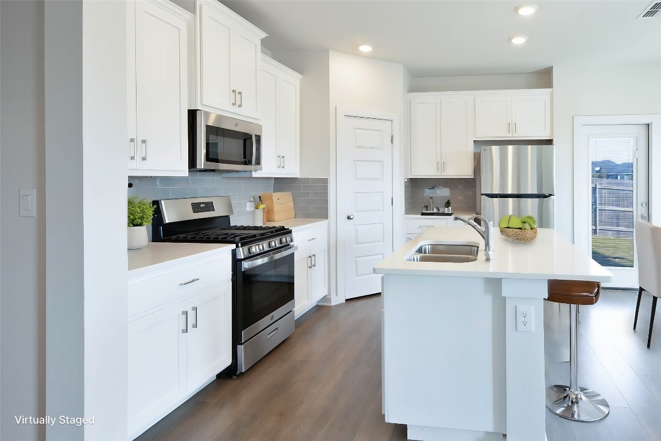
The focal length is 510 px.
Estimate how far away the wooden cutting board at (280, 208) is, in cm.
475.4
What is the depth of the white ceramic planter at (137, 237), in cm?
273.4
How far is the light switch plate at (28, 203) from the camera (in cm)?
195.6
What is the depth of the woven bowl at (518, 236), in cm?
308.2
